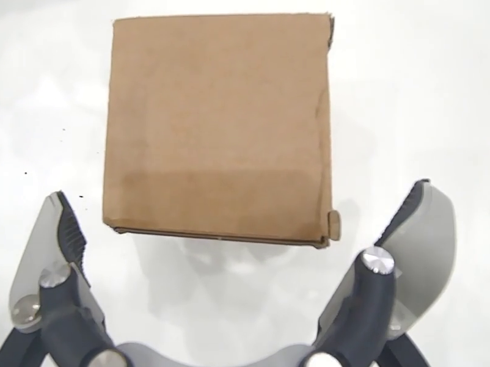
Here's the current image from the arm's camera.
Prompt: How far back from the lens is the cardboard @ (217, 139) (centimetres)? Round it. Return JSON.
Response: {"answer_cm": 10}

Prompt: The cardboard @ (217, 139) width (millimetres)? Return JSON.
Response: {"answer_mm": 81}

